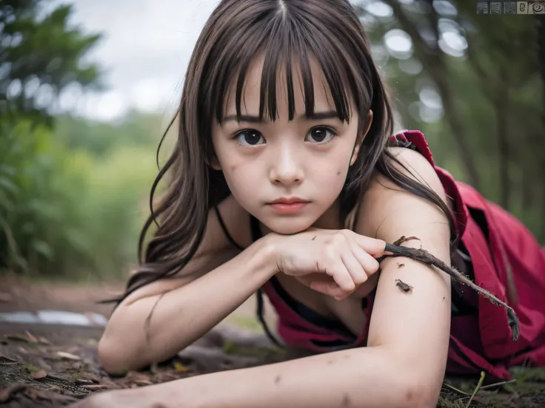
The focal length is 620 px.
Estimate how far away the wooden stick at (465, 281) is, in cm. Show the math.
Opposite edges: (386, 243), (519, 328)
Real span ≈ 12.7 cm
Apparent span = sqrt((519 - 386)^2 + (328 - 243)^2) = 158 px
Distance = focal length * real span / apparent span = 620 * 12.7 / 158 = 49.8 cm
